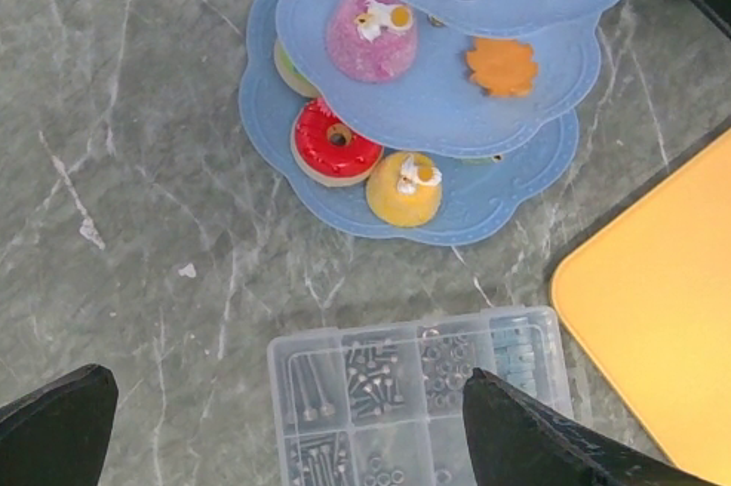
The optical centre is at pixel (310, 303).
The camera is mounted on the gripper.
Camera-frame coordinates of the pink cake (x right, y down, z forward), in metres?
0.035, -0.141, 0.373
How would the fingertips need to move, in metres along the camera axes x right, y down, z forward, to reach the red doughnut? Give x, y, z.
0.025, -0.124, 0.310
